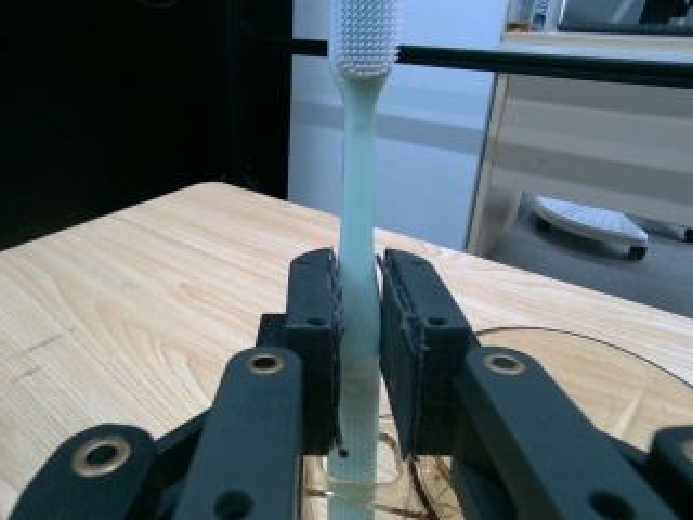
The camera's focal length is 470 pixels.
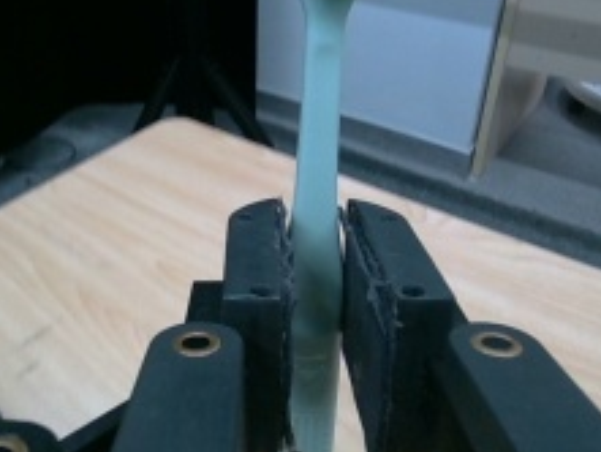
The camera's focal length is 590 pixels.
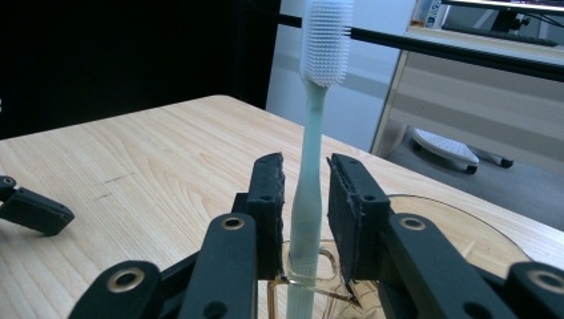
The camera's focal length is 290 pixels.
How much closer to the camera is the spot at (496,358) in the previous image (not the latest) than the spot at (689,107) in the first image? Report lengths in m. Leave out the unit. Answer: 1.09
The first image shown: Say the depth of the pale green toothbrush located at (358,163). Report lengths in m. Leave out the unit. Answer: 0.10
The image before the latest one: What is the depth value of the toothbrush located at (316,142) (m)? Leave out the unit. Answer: 0.10
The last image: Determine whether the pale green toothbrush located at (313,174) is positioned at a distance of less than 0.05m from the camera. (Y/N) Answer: N
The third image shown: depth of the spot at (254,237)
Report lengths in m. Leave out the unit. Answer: 0.07
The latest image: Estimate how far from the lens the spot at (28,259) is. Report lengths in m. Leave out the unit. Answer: 0.20
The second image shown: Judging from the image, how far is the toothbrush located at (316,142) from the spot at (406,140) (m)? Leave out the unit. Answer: 1.63
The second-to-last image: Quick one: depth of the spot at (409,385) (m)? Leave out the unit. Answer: 0.08
